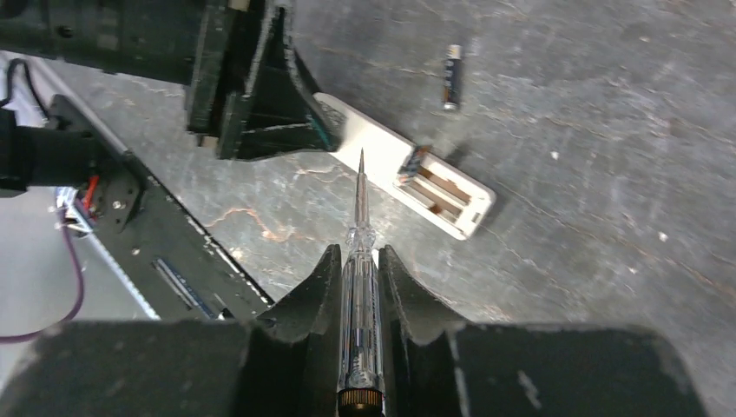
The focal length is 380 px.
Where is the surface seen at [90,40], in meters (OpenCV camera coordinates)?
(-0.122, -0.075, 0.164)

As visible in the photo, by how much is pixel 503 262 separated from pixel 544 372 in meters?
0.226

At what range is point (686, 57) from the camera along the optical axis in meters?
0.198

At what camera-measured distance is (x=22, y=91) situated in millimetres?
492

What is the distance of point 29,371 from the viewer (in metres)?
0.031

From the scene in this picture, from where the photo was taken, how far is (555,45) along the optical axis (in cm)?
22.5

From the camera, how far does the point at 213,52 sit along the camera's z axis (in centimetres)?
17.4

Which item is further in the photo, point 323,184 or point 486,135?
point 323,184

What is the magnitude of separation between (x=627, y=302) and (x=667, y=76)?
0.127m

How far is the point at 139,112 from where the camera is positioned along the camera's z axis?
402 millimetres

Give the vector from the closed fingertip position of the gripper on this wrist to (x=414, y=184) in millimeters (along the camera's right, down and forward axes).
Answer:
(34, -33, 101)

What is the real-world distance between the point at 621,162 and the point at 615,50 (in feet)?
0.209

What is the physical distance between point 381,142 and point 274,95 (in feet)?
0.256

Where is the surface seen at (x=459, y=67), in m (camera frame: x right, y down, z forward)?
(0.062, -0.095, 0.249)

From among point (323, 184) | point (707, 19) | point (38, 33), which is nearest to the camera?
point (38, 33)

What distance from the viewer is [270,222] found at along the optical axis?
0.328m

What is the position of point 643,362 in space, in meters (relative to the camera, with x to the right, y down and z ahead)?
(0.024, 0.013, 0.032)

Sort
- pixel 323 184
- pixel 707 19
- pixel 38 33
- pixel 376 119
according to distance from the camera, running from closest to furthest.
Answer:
pixel 38 33
pixel 707 19
pixel 376 119
pixel 323 184

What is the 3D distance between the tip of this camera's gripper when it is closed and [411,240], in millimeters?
126

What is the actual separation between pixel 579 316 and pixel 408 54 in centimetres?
20.5

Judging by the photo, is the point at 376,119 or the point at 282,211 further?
the point at 282,211

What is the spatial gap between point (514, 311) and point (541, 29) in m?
0.177

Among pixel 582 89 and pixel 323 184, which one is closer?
pixel 582 89

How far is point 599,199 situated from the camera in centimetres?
21.8

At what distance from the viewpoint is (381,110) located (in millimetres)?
277

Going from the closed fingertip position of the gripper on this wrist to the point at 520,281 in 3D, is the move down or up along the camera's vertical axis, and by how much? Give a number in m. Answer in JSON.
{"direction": "down", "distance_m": 0.029}

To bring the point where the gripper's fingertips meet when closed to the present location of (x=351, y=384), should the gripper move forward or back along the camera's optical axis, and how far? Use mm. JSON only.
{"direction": "back", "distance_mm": 61}
